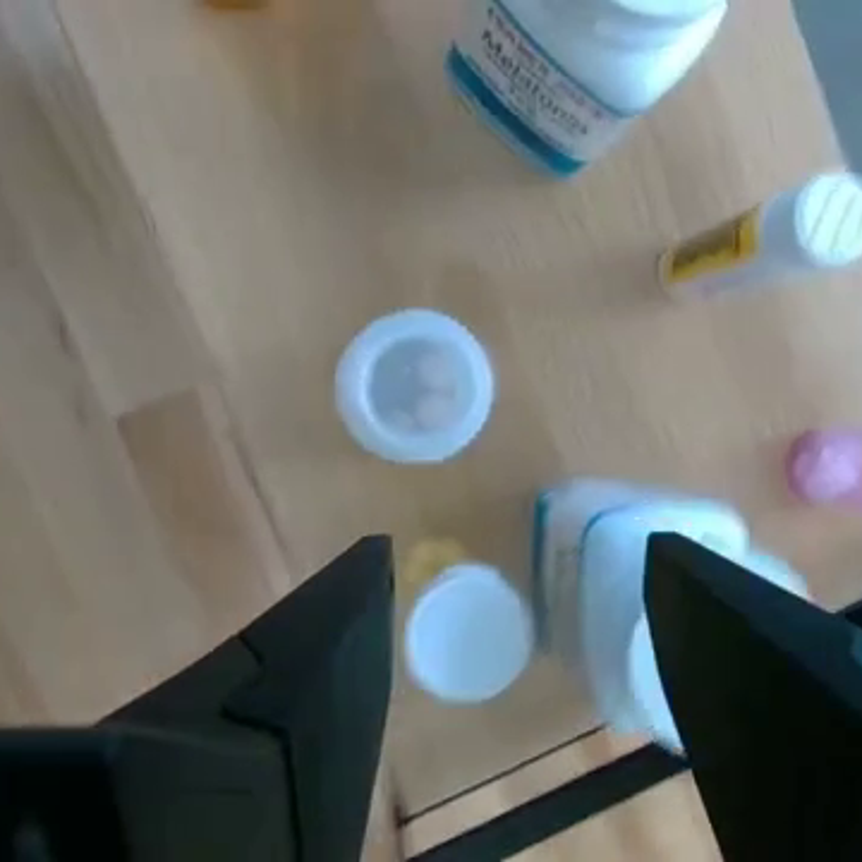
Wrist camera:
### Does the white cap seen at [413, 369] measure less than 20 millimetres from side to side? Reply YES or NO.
NO

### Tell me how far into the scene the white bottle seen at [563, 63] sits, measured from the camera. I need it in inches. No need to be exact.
6 inches

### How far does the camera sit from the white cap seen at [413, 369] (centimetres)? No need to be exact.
16 centimetres

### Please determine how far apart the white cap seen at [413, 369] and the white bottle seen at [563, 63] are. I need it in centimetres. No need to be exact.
7 centimetres

